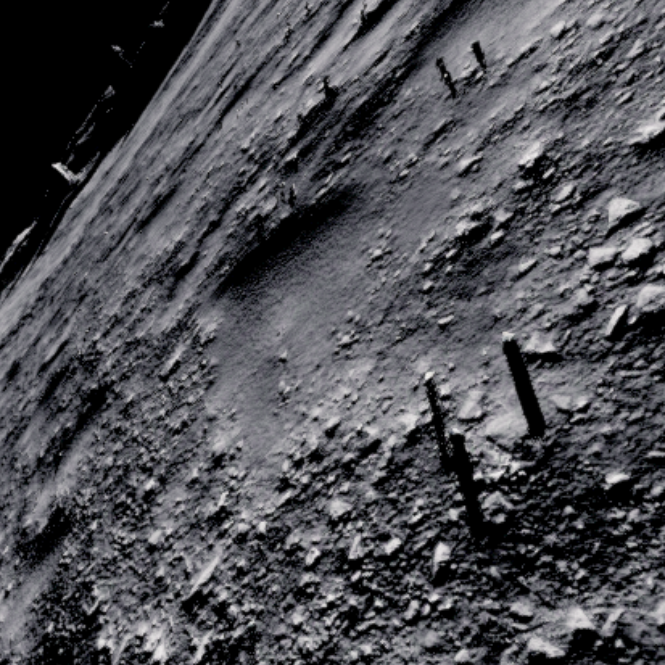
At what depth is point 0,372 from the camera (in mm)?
12101

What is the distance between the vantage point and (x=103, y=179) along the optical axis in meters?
26.9

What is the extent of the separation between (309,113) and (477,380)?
279cm

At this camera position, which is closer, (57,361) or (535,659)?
(535,659)

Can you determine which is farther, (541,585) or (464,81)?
(464,81)

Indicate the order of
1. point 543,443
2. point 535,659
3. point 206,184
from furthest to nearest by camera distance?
point 206,184 > point 543,443 > point 535,659

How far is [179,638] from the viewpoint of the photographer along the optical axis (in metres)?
1.77

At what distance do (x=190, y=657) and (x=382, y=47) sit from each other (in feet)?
10.5

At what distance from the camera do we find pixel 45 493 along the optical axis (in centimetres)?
400

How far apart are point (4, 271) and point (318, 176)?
44707 mm

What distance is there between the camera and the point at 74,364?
560 cm

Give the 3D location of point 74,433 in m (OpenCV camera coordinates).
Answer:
(-2.11, 0.83, 4.19)

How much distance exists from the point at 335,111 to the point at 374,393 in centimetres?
217

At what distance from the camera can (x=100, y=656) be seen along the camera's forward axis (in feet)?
6.97

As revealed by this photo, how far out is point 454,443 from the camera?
48.3 inches

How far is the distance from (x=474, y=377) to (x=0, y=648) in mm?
3470

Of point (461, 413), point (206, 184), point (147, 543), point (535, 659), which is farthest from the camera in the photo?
point (206, 184)

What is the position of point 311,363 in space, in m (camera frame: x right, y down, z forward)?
(-0.08, 0.12, 1.97)

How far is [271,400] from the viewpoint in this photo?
206cm

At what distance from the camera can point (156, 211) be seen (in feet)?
20.7

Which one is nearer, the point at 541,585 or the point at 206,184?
the point at 541,585

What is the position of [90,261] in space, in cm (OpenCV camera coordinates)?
(-440, -128, 933)

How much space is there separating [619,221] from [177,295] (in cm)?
318
